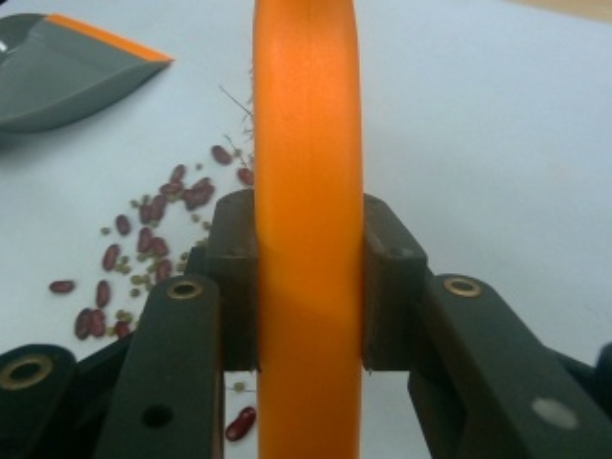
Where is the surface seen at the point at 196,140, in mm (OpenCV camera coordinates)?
(-76, -62, 282)

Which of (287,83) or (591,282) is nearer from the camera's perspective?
(287,83)

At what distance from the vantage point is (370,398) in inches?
7.35

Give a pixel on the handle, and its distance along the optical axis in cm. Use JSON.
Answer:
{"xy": [306, 238], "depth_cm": 7.1}

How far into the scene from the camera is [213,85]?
0.312 metres

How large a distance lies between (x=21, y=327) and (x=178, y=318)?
21.7cm

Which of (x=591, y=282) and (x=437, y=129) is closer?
(x=591, y=282)

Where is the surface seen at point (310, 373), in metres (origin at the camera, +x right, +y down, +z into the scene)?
(0.001, 0.027, 0.078)

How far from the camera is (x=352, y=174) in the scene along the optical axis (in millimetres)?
73

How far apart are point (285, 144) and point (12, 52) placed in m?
0.431

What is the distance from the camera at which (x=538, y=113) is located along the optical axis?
262mm

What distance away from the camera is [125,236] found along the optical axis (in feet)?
0.809

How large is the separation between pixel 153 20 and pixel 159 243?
0.813 feet

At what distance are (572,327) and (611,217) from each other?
0.066m

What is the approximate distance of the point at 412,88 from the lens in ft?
0.936

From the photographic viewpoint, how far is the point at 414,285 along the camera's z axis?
7.4 cm

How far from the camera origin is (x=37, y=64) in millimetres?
354

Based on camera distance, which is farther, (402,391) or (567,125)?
(567,125)
